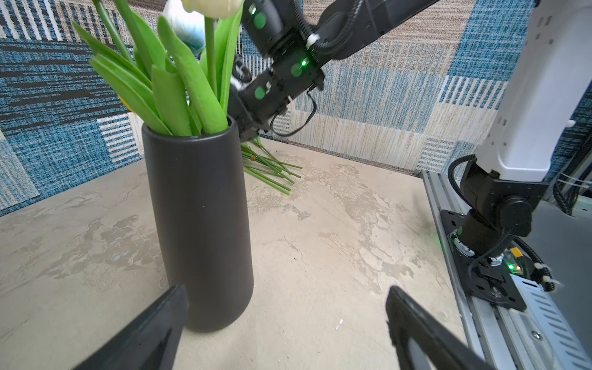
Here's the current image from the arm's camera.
(1) What's the camera depth reading for the spot at pixel x=273, y=54?
Solution: 11.3 in
(2) Tell me the distance between the camera and the spot at pixel x=477, y=159.
Solution: 12.0 in
(3) Measure the spot at pixel x=462, y=276 to the spot at pixel x=469, y=148, straight line.
Solution: 15.9 in
(4) For this image, is the camera closer to the spot at pixel x=309, y=83 or not, when compared with the spot at pixel x=469, y=148? Answer yes or no.
Solution: Yes
(5) Which lies at a shorter distance from the camera: the spot at pixel x=503, y=137 or the spot at pixel x=462, y=276?
Solution: The spot at pixel x=503, y=137
(6) Kindly provide the distance between the spot at pixel x=477, y=159 and the spot at pixel x=309, y=83.
Solution: 10.6 in
(7) From where this photo was taken, how far away is the spot at pixel x=390, y=235?
Solution: 15.4 in
(8) What is the direct line distance between the spot at pixel x=273, y=54 and the spot at pixel x=503, y=137?
Solution: 12.5 in
